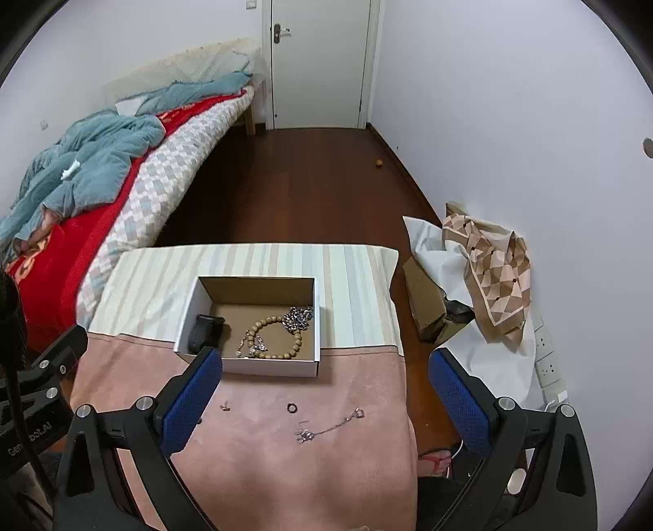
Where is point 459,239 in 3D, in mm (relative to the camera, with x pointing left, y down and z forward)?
(-478, -136, 797)

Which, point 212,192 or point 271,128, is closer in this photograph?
point 212,192

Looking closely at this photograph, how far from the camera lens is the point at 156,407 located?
0.061 meters

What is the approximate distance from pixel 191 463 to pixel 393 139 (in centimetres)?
195.2

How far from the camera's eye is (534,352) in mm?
530

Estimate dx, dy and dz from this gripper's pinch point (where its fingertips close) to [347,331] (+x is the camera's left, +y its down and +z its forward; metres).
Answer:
(-0.032, 0.045, 0.243)

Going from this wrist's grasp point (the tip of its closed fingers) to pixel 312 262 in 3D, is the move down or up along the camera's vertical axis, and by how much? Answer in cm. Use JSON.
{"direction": "up", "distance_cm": 6.4}

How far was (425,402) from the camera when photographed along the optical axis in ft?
2.279

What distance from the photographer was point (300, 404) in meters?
0.302

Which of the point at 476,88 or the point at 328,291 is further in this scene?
the point at 476,88

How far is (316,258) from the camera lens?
459mm

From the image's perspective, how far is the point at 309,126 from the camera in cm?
204.0

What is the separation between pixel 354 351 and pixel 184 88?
2135mm

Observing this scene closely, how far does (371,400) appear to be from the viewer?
12.17 inches

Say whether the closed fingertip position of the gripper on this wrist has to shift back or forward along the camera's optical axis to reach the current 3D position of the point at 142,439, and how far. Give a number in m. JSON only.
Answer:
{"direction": "back", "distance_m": 0.083}

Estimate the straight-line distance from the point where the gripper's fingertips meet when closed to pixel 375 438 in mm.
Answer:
237

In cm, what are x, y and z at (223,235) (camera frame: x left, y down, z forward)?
(48.1, -20.2, 112.2)

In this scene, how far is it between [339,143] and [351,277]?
177.3cm

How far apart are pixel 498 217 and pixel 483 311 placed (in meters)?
0.349

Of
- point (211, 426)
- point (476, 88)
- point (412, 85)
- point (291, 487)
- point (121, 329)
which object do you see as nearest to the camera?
point (291, 487)

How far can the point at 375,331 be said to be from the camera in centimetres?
37.4

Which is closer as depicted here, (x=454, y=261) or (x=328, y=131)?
(x=454, y=261)

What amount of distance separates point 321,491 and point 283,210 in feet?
3.949

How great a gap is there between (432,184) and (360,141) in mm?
1015

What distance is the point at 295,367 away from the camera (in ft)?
0.938

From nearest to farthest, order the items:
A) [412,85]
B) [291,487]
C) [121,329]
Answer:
1. [291,487]
2. [121,329]
3. [412,85]

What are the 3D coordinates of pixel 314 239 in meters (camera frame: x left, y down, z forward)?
(0.047, -0.169, 1.126)
